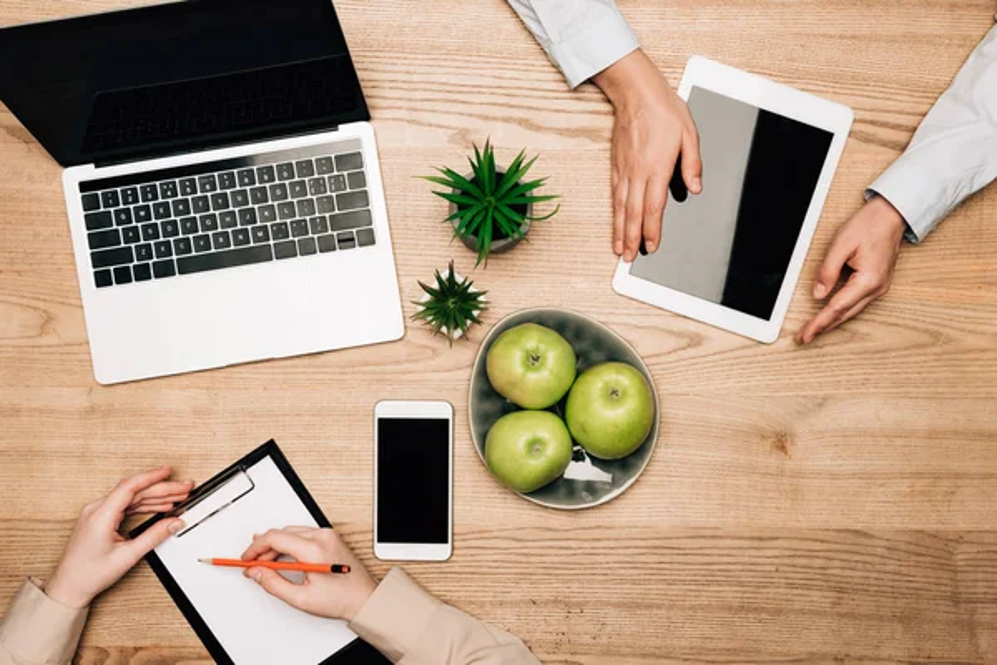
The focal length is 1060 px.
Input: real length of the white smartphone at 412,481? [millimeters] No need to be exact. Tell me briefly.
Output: 152 mm, roughly.
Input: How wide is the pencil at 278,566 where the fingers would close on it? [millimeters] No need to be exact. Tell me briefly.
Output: Something like 6 mm.
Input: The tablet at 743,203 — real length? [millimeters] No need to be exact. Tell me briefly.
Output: It's about 242 mm long.
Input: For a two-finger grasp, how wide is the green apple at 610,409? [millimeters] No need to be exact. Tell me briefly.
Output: The green apple at 610,409: about 80 mm.
